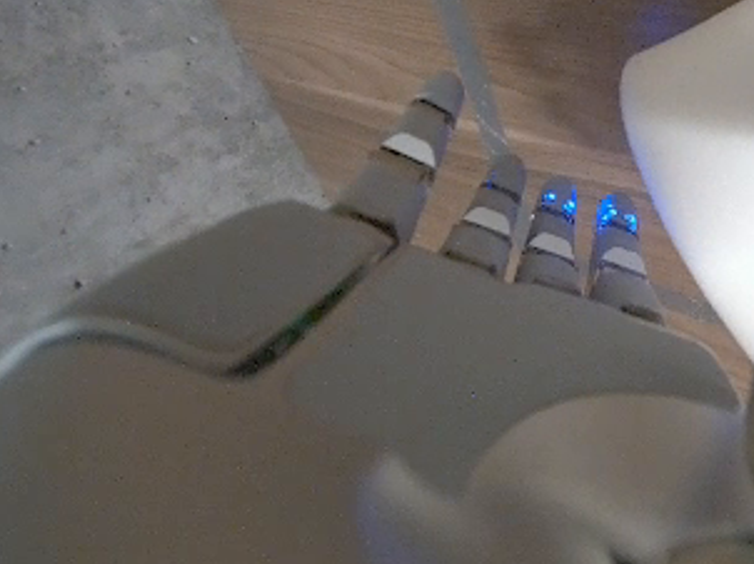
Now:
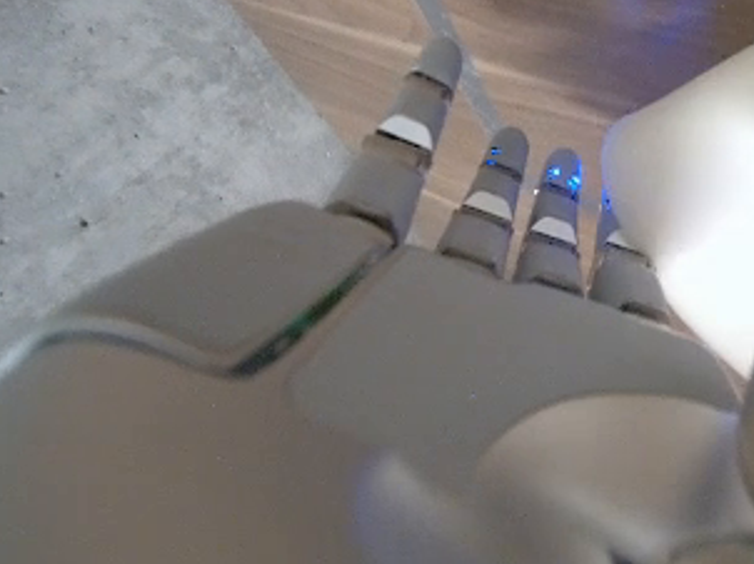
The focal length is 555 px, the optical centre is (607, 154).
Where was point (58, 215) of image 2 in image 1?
[54, 273]
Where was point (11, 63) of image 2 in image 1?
[48, 116]
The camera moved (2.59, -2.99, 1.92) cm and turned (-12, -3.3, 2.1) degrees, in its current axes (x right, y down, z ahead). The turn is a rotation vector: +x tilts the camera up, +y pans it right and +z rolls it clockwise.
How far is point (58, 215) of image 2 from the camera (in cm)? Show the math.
Same point in image 1: (54, 273)
Lens distortion: small, but non-square pixels can throw off triangulation
Depth by eye ≈ 34.1 cm
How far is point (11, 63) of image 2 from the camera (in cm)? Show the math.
Same point in image 1: (48, 116)
Lens distortion: small
With the camera's turn undone = (48, 116) rotated by (12, 3.3, -2.1) degrees = (90, 21)
Parallax in x = 90 - 11 = 79 px
Pixels from centre = 90 - 607 = -517 px
Depth = (focal length · move right - pixels from centre · move ahead) / parallax = (555 · 2.59 - (-517) · 1.92) / 79 = (1437.45 - (-992.64)) / 79 = 2430.09 / 79 = 30.8 cm
